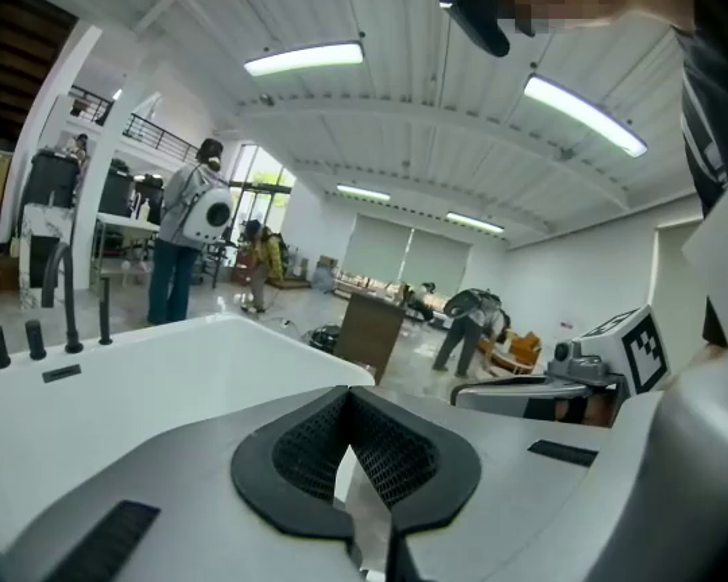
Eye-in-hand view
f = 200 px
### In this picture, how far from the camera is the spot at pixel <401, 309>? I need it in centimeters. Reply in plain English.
The distance from the camera to the spot at pixel <401, 309> is 162.3 centimeters.

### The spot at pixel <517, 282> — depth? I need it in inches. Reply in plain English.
The distance between the lens and the spot at pixel <517, 282> is 171.4 inches.

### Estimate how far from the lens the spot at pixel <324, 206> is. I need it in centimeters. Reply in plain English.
Along the camera's viewing axis, the spot at pixel <324, 206> is 516.4 centimeters out.

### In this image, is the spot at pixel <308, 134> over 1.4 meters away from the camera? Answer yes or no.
yes

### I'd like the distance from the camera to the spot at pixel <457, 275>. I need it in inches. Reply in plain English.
The spot at pixel <457, 275> sits 196.9 inches from the camera.

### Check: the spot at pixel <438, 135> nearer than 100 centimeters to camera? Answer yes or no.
no

